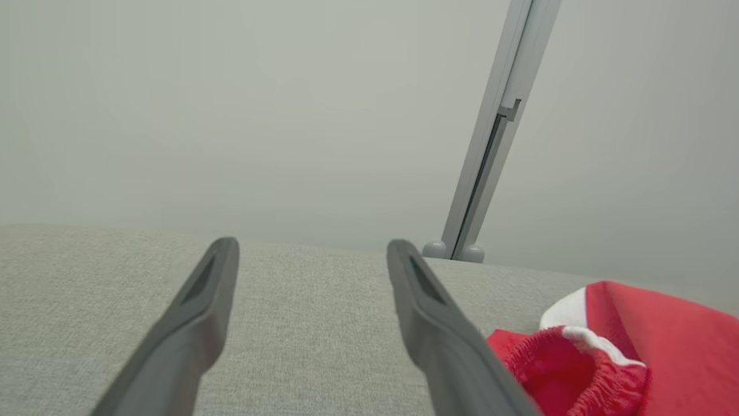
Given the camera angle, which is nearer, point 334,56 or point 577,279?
point 577,279

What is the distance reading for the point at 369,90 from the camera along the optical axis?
63.1cm

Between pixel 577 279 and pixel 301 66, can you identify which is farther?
pixel 301 66

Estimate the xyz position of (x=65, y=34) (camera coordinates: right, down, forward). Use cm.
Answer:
(-46.9, -27.0, 55.8)

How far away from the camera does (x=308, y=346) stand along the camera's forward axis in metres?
0.264

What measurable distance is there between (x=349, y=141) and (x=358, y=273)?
1.118 ft

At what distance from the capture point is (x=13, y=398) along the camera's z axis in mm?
187

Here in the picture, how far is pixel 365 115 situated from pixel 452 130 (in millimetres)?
145

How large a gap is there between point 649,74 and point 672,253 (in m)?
0.359

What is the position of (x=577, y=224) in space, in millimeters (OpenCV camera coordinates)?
(379, 31, 761)

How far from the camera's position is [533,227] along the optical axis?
75.9 centimetres

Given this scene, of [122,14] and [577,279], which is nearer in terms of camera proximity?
[577,279]

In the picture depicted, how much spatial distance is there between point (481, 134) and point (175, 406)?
673 millimetres

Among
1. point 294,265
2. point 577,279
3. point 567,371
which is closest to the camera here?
point 567,371

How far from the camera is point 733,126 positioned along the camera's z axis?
2.294 feet

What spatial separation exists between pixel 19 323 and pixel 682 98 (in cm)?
89.4

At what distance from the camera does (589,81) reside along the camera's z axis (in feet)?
2.136

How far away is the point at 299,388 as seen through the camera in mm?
231

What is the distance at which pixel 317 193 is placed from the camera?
2.290ft

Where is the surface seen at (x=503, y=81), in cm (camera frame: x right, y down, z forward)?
(20.8, -19.8, 64.5)

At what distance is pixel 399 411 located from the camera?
9.02 inches

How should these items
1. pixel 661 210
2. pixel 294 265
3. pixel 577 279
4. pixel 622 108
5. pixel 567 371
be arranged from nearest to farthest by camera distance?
pixel 567 371, pixel 294 265, pixel 577 279, pixel 622 108, pixel 661 210

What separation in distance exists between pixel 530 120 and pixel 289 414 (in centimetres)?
60.8
